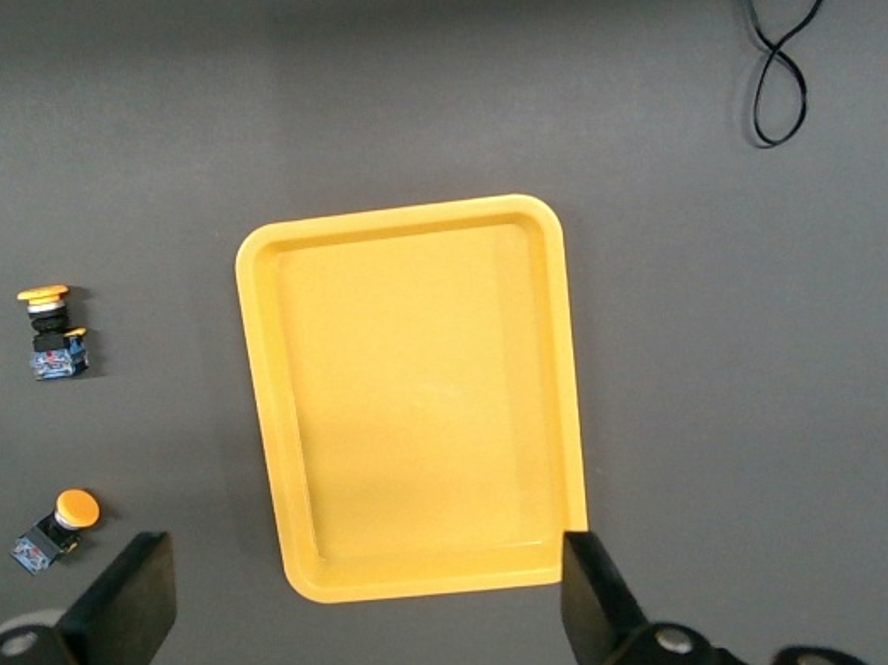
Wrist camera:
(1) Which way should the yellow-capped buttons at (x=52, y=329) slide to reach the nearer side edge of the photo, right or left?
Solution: left
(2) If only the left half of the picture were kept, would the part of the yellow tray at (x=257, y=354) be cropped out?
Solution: no
